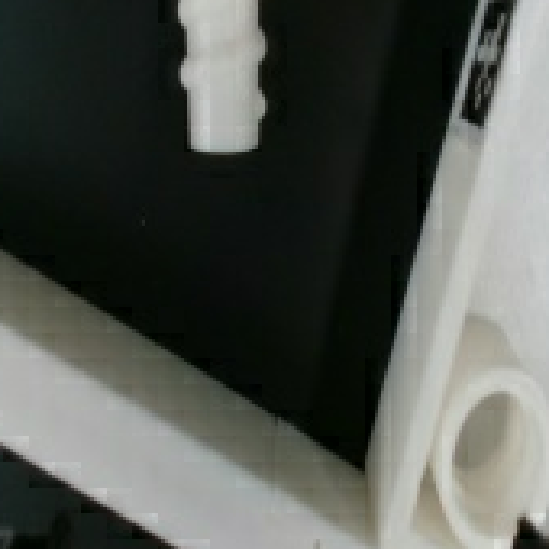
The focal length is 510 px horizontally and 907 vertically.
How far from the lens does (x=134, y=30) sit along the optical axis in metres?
0.158

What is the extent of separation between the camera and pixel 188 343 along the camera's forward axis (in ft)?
0.560

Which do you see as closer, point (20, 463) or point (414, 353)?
point (414, 353)

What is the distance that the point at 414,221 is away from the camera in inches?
6.45

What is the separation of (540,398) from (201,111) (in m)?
0.105

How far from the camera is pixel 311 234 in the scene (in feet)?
0.541

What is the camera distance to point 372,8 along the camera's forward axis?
15.5 centimetres

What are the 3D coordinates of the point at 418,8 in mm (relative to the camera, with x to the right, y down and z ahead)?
(43, -45, 155)

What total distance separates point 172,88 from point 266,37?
0.100 feet

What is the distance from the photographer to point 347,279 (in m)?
0.167

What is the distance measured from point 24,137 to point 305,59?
0.091 metres

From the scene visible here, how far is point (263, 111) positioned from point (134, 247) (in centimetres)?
5.1

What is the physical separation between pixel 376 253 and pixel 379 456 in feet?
0.121

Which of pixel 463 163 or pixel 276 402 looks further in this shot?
pixel 276 402

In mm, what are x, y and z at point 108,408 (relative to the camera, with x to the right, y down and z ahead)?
(-47, 21, 143)

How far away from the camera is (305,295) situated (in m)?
0.167

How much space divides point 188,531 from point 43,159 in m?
0.082

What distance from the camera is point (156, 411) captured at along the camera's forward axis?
0.146 m

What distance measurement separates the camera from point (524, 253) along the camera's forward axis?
162 mm

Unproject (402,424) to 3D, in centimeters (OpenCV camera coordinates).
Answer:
(3.8, 2.5, 15.2)
